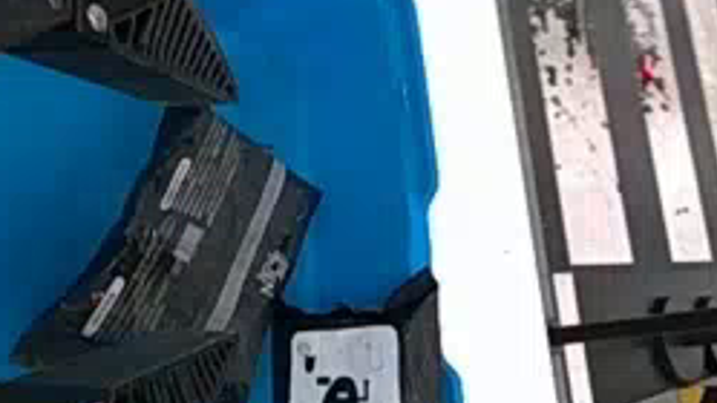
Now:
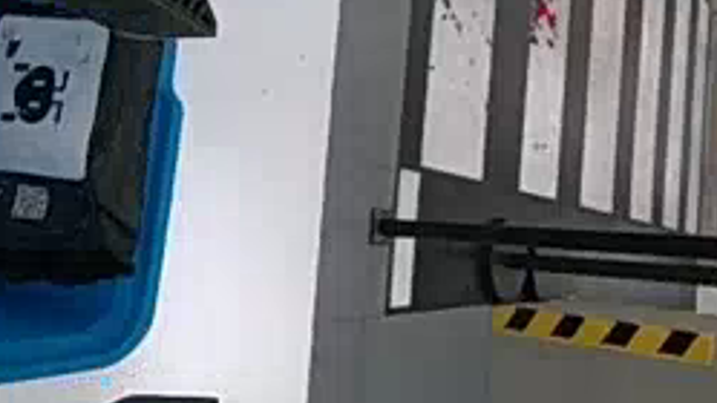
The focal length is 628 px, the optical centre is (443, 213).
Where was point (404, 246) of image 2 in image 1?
[574, 351]
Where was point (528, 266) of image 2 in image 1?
[704, 341]
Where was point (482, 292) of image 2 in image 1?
[663, 378]
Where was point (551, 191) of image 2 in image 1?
[705, 253]
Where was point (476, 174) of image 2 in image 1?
[625, 257]
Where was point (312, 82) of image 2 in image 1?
[520, 271]
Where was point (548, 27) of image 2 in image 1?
[658, 92]
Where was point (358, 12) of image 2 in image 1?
hidden
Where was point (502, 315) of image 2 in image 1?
[691, 398]
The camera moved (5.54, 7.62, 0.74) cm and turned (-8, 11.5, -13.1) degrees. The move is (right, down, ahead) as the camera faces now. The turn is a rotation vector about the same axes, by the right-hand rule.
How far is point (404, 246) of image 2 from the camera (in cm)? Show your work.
In image 1: (574, 351)
Lens distortion: small
Corrected for the turn = (574, 351) rotated by (8, -11.5, 13.1) degrees = (422, 271)
Shift in y = 271 - 246 = 25 px
Pixels from centre = 271 - 213 = 58 px
Depth = (focal length × move down - pixels from centre × move ahead) / shift = (628 × 7.62 - 58 × 0.74) / 25 = (4785.36 - 42.92) / 25 = 4742.44 / 25 = 189.7 cm
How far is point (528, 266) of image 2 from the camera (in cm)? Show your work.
In image 1: (704, 341)
Lens distortion: small
Corrected for the turn = (704, 341) rotated by (8, -11.5, 13.1) degrees = (540, 285)
Shift in y = 285 - 266 = 19 px
Pixels from centre = 285 - 213 = 72 px
Depth = (focal length × move down - pixels from centre × move ahead) / shift = (628 × 7.62 - 72 × 0.74) / 19 = (4785.36 - 53.28) / 19 = 4732.08 / 19 = 249.1 cm
